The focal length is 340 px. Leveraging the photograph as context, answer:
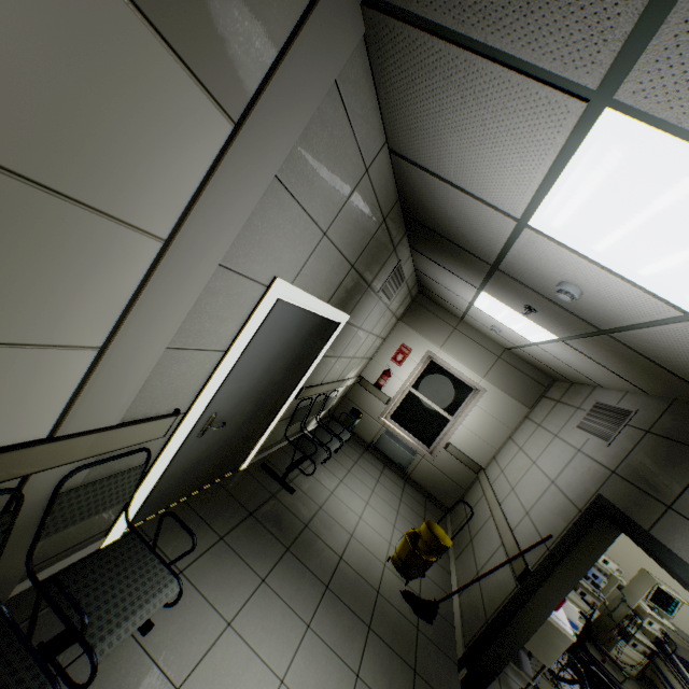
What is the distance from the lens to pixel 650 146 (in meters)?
1.12

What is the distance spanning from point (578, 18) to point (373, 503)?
5.50 meters

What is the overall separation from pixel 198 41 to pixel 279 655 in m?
3.40

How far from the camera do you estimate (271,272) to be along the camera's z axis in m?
2.06

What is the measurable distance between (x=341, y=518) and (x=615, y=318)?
145 inches

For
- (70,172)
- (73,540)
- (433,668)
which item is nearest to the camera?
(70,172)

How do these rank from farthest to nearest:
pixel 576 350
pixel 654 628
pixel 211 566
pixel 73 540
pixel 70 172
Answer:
pixel 654 628, pixel 576 350, pixel 211 566, pixel 73 540, pixel 70 172

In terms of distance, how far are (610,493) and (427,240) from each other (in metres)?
2.90

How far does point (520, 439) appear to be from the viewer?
5.93 metres

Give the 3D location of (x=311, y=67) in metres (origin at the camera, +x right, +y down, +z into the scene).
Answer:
(-0.13, -1.08, 1.34)

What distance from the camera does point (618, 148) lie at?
1.20 meters

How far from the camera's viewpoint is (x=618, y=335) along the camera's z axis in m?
2.66

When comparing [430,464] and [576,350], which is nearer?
[576,350]

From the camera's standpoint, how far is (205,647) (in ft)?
7.21

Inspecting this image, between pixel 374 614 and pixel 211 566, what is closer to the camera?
pixel 211 566

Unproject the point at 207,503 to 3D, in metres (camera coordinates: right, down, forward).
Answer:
(-1.30, 1.50, 3.26)

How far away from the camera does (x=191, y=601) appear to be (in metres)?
2.39

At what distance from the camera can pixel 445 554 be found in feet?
17.3

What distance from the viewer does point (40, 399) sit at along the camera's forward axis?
128 centimetres

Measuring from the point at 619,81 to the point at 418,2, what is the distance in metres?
0.70

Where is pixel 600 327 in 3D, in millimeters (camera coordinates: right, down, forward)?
(2042, -133, 2752)

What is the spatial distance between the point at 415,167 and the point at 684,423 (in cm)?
306

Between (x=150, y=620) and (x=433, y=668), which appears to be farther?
(x=433, y=668)
